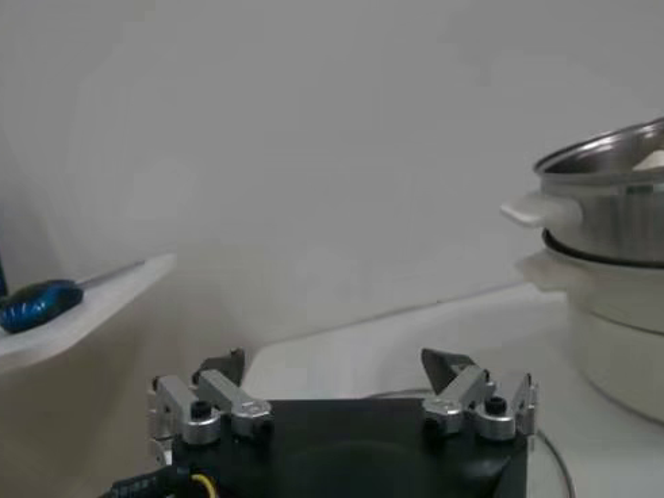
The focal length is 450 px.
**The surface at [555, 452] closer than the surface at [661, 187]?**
No.

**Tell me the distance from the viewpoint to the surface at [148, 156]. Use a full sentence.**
Along the camera's viewing axis, the surface at [148, 156] is 711 millimeters out.

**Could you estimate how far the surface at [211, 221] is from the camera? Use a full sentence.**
The depth of the surface at [211, 221] is 732 millimeters.

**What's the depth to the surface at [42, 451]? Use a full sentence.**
The range from the camera to the surface at [42, 451] is 867 millimeters.

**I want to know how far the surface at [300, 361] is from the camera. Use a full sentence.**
Seen from the camera, the surface at [300, 361] lies at a depth of 674 millimeters.

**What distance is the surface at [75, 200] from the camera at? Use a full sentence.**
From where the picture was taken, the surface at [75, 200] is about 734 millimeters away.

